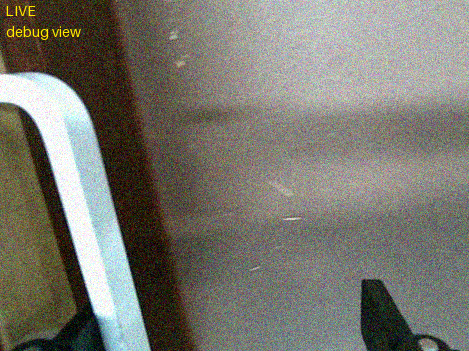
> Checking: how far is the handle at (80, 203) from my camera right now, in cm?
11.9 cm
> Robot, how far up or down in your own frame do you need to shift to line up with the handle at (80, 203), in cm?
up: 4.9 cm
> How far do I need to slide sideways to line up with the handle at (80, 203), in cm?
left: 4.6 cm
